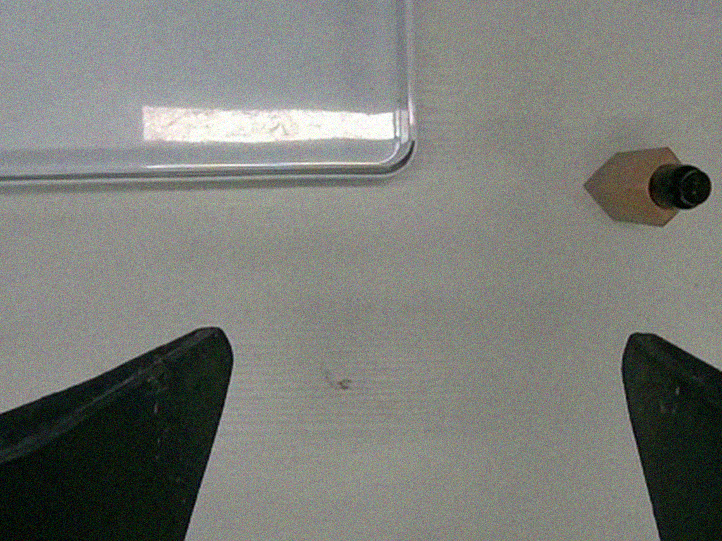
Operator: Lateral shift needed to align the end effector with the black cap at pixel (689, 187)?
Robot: 12.1 centimetres right
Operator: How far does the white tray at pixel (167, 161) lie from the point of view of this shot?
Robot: 36.3 centimetres
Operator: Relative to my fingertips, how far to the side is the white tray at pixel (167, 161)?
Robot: 15.0 centimetres left
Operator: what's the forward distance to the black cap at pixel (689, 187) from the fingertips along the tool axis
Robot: 15.5 centimetres
